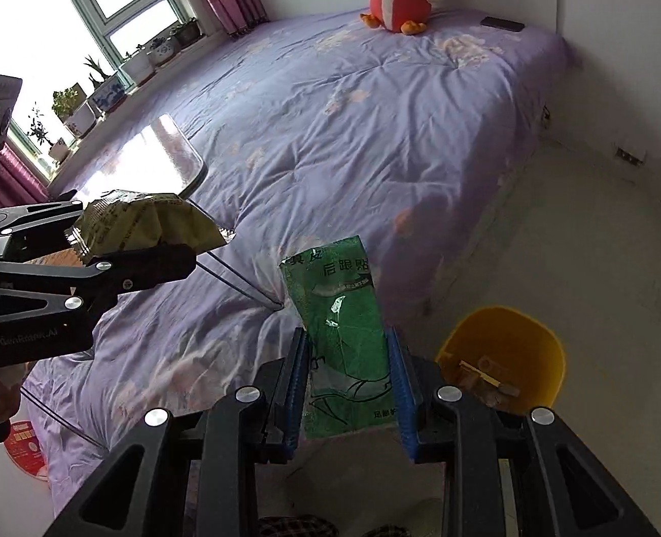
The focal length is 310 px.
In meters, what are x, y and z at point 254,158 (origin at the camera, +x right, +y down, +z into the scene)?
(-0.196, -0.275, 0.741)

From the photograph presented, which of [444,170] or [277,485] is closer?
[444,170]

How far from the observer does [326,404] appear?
11.1 centimetres

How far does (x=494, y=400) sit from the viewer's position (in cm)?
53.7

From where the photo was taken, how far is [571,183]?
906 mm

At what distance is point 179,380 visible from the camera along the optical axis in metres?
0.430

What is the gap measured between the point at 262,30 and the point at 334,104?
1431mm

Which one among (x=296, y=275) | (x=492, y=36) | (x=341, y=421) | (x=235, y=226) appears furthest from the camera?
(x=492, y=36)

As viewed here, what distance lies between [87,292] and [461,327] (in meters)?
0.499

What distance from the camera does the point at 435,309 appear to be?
87.1 centimetres

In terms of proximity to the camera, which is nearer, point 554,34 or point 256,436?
point 256,436

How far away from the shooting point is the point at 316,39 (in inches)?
44.35

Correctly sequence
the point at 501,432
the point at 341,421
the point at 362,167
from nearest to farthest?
1. the point at 501,432
2. the point at 341,421
3. the point at 362,167

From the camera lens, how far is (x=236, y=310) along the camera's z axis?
0.491 m

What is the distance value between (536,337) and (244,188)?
0.677 metres

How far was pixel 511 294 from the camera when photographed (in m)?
0.814

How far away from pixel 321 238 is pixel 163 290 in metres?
0.359

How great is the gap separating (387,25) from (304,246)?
977 millimetres

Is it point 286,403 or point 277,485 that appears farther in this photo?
point 277,485

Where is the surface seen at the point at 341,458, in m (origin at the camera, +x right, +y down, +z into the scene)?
(0.022, 0.520, 0.743)

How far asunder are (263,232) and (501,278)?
2.323 ft

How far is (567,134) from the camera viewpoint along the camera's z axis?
0.933 meters

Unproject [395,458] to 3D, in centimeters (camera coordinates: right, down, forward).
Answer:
(16.3, 50.4, 70.2)
